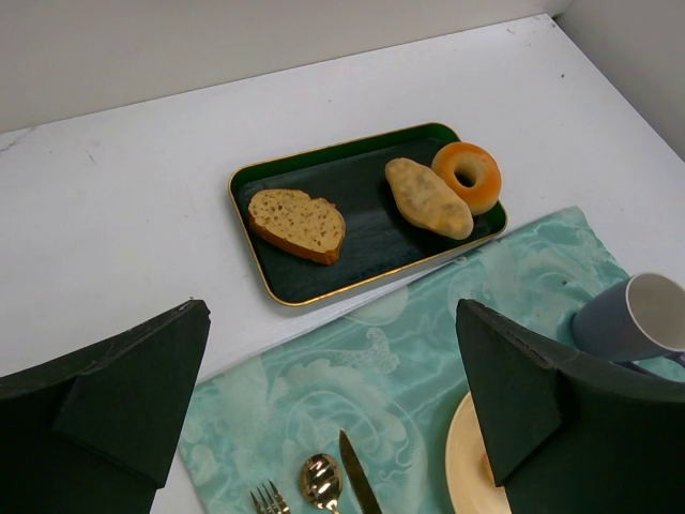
[request] In this image, is the point at [75, 313] over 6.9in away from the camera? Return a boolean.
[reply] True
[request] Estimate how far from the lens the point at [125, 174] is. Use inches.
[reply] ~18.8in.
[request] Which is farther out, the point at [613, 65] or the point at [567, 331]?
[reply] The point at [613, 65].
